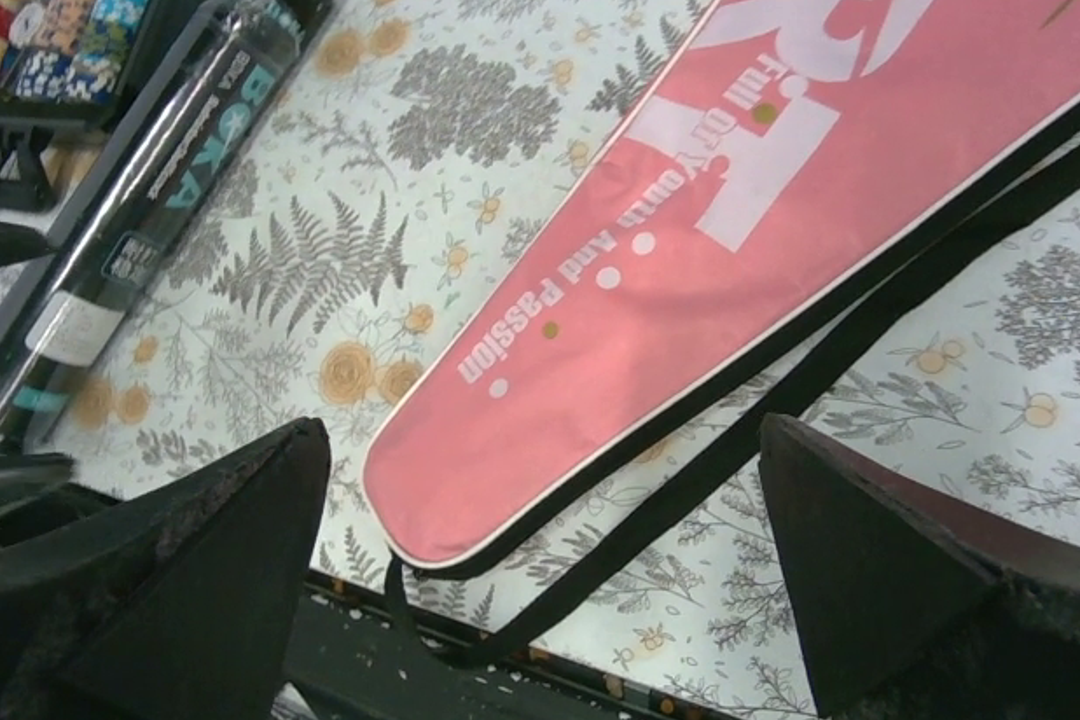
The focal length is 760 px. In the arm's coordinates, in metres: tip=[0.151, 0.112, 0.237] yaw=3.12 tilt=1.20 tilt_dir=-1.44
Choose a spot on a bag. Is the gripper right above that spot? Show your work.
Bag: pixel (911, 53)
Spot straight below the gripper: (727, 513)
Gap right in the image ≈ 0.107 m
Gap up in the image ≈ 0.205 m
Image right, in the arm's axes = (cos(yaw), sin(yaw)) = (cos(3.12), sin(3.12)) = (-1.000, 0.022)
Image up, in the arm's axes = (-sin(yaw), cos(yaw)) = (-0.022, -1.000)
Move = gap right × image right + gap up × image up = 0.107 × (-1.000, 0.022) + 0.205 × (-0.022, -1.000) = (-0.112, -0.203) m
Target = tip + move = (0.151, 0.112) + (-0.112, -0.203) = (0.039, -0.091) m
Distance to move = √((-0.112)² + (-0.203)²) = 0.232 m
Lined up (within 0.02 m)? 0.232 ≥ 0.02, so no
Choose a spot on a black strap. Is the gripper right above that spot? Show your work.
Black strap: pixel (1045, 189)
Spot straight below the gripper: (727, 513)
Gap right in the image ≈ 0.155 m
Gap up in the image ≈ 0.139 m
Image right, in the arm's axes = (cos(yaw), sin(yaw)) = (cos(3.12), sin(3.12)) = (-1.000, 0.022)
Image up, in the arm's axes = (-sin(yaw), cos(yaw)) = (-0.022, -1.000)
Move = gap right × image right + gap up × image up = 0.155 × (-1.000, 0.022) + 0.139 × (-0.022, -1.000) = (-0.158, -0.136) m
Target = tip + move = (0.151, 0.112) + (-0.158, -0.136) = (-0.007, -0.024) m
Distance to move = √((-0.158)² + (-0.136)²) = 0.208 m
Lined up (within 0.02 m)? 0.208 ≥ 0.02, so no
